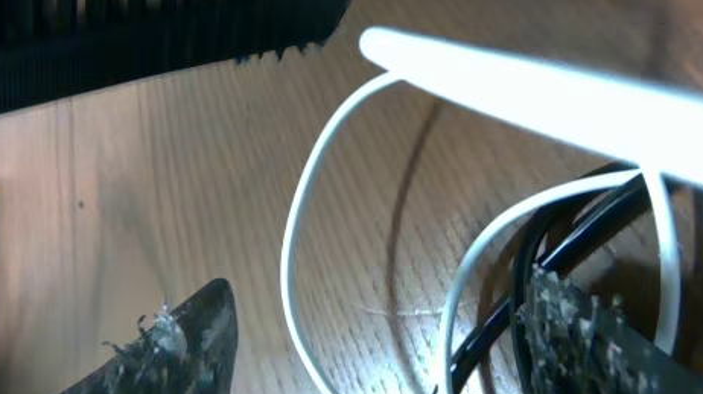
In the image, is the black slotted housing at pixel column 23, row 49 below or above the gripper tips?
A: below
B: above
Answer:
B
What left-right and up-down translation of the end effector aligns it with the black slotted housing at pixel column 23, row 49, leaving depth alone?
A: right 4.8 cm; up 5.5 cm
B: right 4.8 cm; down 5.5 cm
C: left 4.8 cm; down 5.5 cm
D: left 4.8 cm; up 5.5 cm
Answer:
D
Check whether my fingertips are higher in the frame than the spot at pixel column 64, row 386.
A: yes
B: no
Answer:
A
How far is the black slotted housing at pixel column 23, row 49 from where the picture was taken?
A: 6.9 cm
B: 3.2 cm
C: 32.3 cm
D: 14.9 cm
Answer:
A
